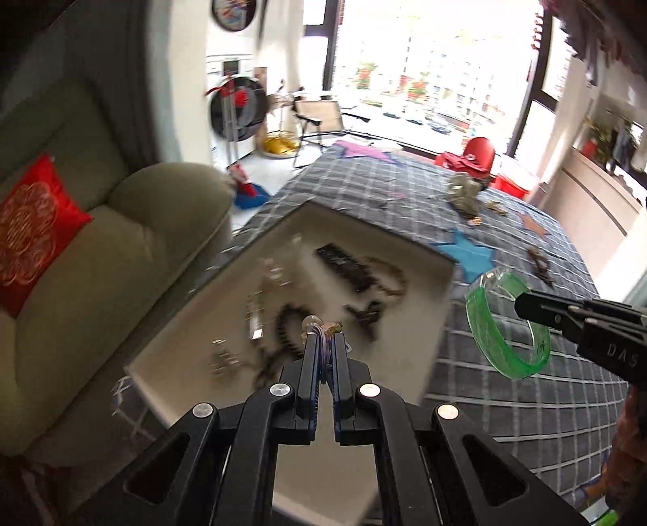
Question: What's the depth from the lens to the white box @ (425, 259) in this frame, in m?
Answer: ~0.282 m

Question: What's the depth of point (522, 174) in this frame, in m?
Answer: ~1.452 m

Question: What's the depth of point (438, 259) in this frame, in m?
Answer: ~0.276 m

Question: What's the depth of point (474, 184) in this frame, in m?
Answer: ~0.409 m

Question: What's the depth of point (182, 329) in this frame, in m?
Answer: ~0.198 m

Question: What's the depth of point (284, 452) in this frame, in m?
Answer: ~0.151 m

